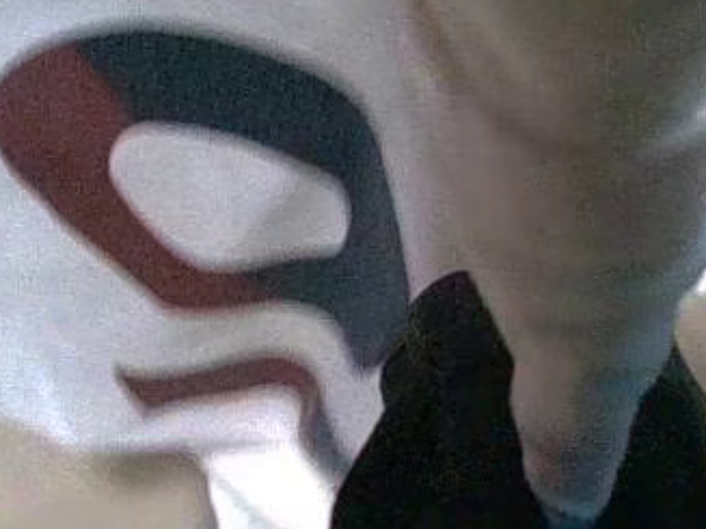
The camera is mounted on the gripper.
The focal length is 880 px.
### Is the point at 443,385 less than 0.1 m out from the lens? True or false?
True.

### Is the point at 633,512 less than 0.03 m out from the lens? True or false?
False.

### Is the point at 447,437 less than 0.1 m out from the lens? True or false?
True.

### Is the point at 586,517 less than 0.03 m out from the lens? True or false?
False.

### Is the point at 577,33 less than 0.055 m out from the lens? True or false?
False.

### Is the point at 450,486 less than 0.1 m out from the lens? True or false?
True.

### 0.2 m: is the point at 573,18 farther than that from the camera? True or false?
False.

### how far the point at 633,512 from the point at 573,18
No need to be exact.
0.04 m.

